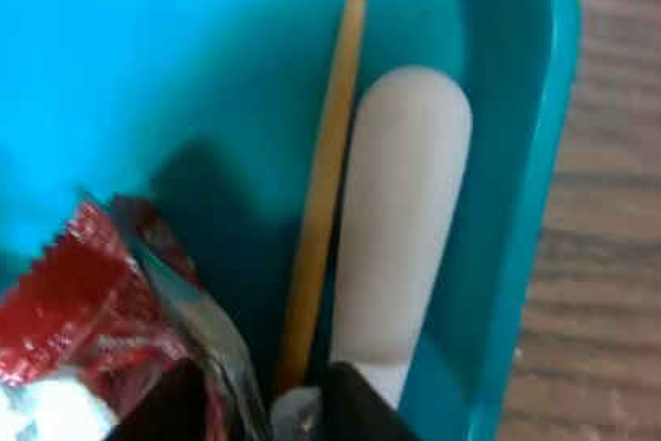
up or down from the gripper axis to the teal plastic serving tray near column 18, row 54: up
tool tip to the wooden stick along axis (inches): 1.0
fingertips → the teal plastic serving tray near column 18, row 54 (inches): 3.6
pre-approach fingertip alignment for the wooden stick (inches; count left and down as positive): -0.5, -0.8
